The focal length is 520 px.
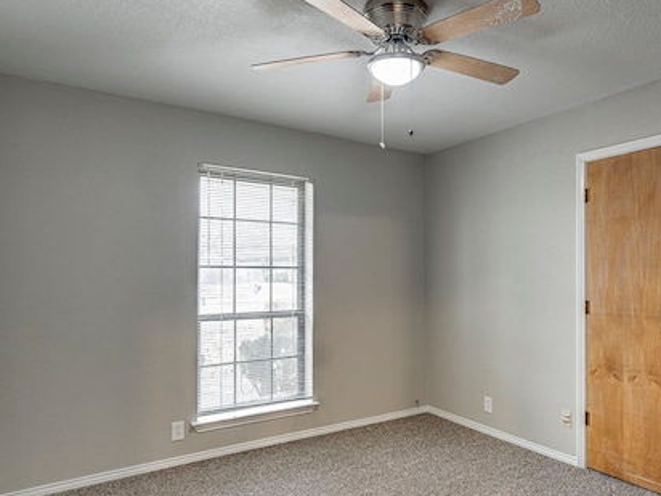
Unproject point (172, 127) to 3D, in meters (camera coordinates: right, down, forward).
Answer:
(-1.06, -0.81, 3.60)

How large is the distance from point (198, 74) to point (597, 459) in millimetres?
3438

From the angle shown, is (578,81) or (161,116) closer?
(578,81)

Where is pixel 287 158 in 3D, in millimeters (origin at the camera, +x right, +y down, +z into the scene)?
(-319, -689, 4060)

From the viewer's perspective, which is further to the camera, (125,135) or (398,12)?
(125,135)

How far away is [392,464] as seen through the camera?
3.43 meters

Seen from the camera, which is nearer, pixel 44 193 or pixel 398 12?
pixel 398 12

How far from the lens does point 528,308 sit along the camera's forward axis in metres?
3.76

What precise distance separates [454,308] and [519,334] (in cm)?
72

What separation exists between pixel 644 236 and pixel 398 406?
8.21 ft

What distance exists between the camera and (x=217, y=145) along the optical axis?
3.76 m

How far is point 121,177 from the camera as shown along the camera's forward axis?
342 centimetres

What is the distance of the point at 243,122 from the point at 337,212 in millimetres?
1023

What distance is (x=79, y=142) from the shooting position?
130 inches

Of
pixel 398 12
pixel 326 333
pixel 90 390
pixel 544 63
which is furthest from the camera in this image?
pixel 326 333

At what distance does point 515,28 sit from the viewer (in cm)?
238

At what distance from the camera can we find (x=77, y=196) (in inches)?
129

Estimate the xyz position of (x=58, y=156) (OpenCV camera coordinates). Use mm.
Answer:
(-1619, -542, 3240)

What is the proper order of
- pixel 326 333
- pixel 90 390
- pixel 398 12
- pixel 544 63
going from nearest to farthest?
pixel 398 12
pixel 544 63
pixel 90 390
pixel 326 333

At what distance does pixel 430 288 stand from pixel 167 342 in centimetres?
238

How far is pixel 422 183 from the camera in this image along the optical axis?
4822 millimetres

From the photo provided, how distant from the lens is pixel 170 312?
3550mm

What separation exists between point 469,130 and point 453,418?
95.7 inches
